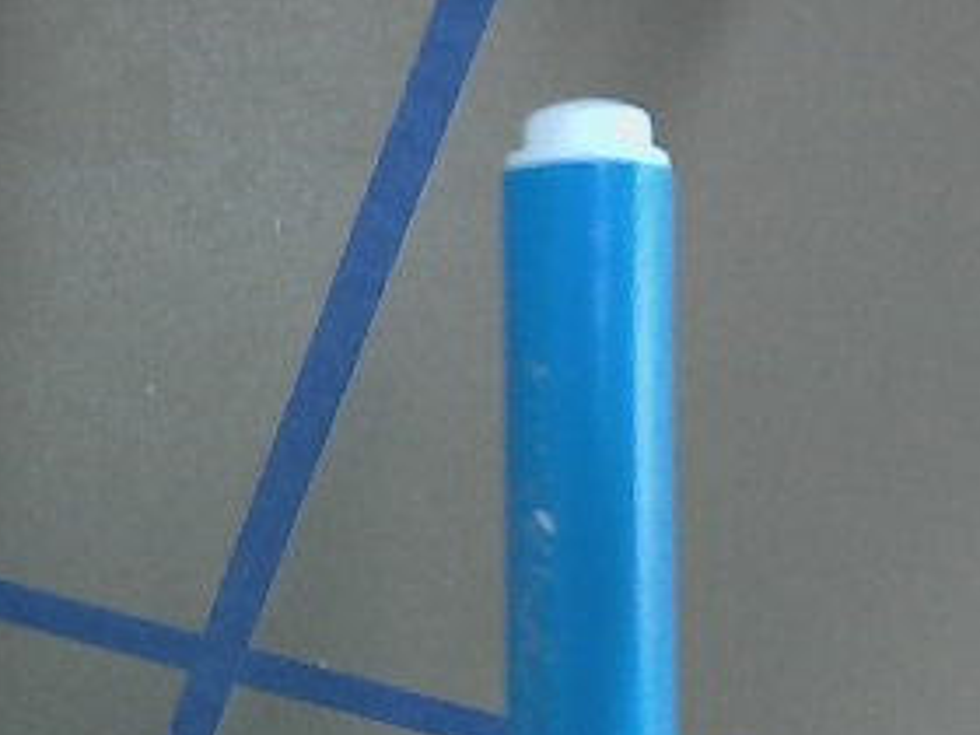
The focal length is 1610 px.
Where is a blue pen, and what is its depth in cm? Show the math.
Pixel: (593, 180)
Opposite edges: (507, 610), (672, 608)
Apparent size = √((672 − 507)² + (610 − 608)²) = 165 px
Real size ≈ 1.3 cm
Depth = focal length × real size ÷ apparent size = 1610 × 1.3 ÷ 165 = 12.7 cm
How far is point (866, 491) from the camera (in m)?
0.339
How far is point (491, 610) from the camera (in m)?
0.348
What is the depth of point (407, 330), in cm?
32.1
